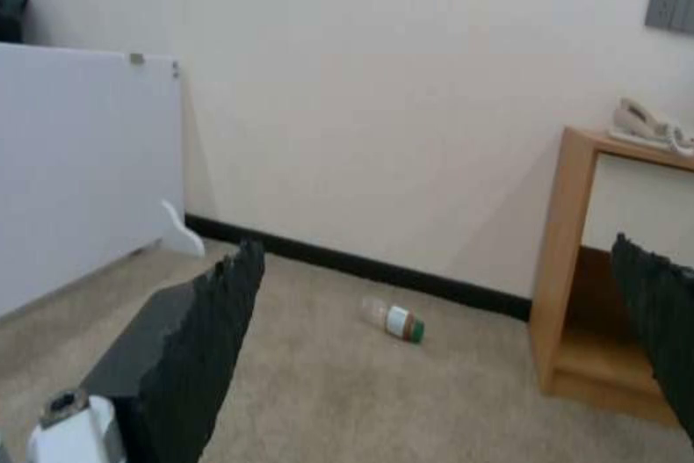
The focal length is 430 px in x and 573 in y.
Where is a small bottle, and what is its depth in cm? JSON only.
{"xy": [394, 320], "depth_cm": 106.1}
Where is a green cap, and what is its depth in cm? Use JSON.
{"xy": [418, 330], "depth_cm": 106.0}
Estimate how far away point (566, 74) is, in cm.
108.8
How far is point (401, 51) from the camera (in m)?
1.137
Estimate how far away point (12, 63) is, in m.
0.798
